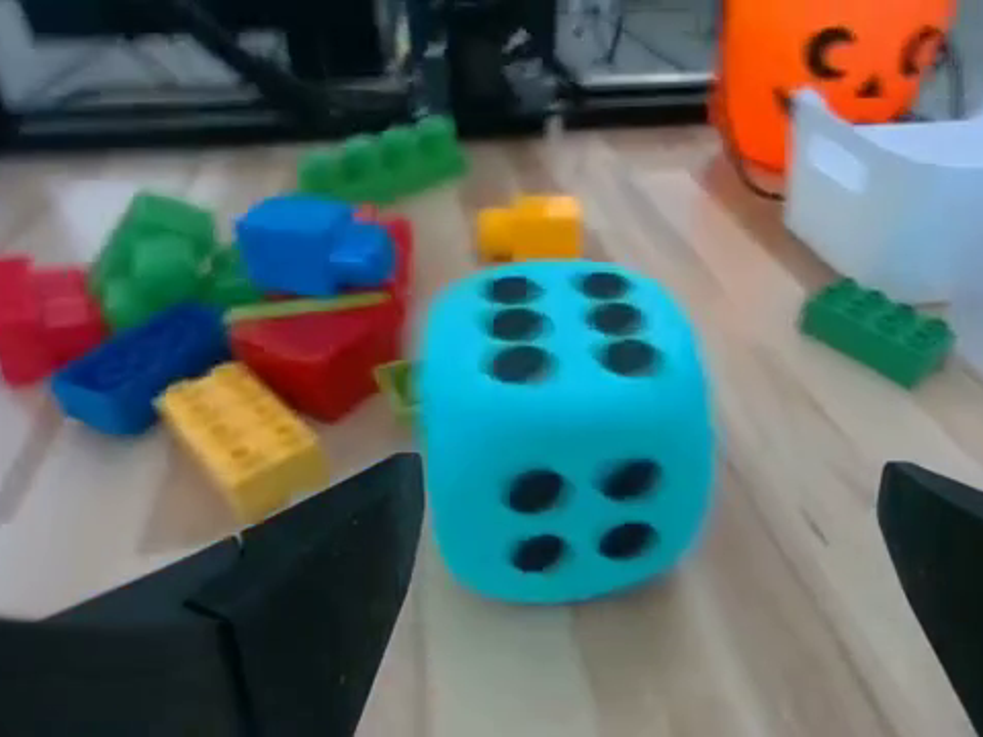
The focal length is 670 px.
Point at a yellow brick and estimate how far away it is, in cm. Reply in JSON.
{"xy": [252, 443], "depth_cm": 23.2}
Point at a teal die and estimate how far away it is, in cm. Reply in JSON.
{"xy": [566, 439], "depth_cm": 16.5}
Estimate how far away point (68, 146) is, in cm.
48.4
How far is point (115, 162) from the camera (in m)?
0.479
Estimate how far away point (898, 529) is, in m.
0.102
